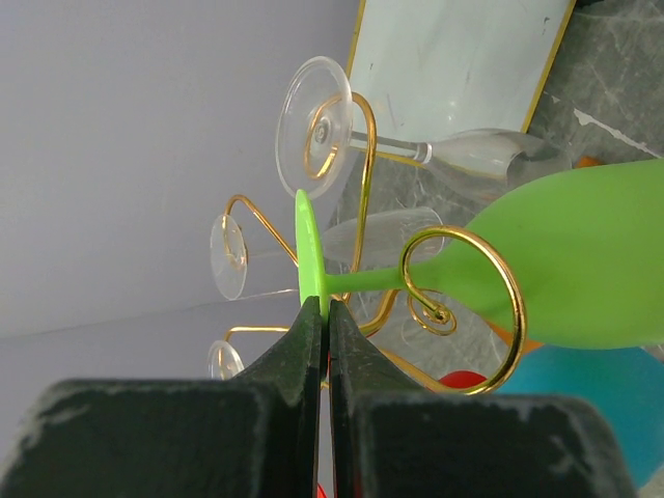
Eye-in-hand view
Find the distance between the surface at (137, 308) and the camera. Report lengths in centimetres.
It's about 67.7 centimetres away.
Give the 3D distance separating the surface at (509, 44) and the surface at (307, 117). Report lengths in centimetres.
I get 30.9 centimetres.
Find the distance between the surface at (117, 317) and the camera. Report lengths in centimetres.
Approximately 66.7 centimetres.
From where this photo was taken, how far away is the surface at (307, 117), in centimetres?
Its depth is about 21.3 centimetres.
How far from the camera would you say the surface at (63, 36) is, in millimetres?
I'd estimate 397 millimetres.
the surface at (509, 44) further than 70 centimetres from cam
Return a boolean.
false
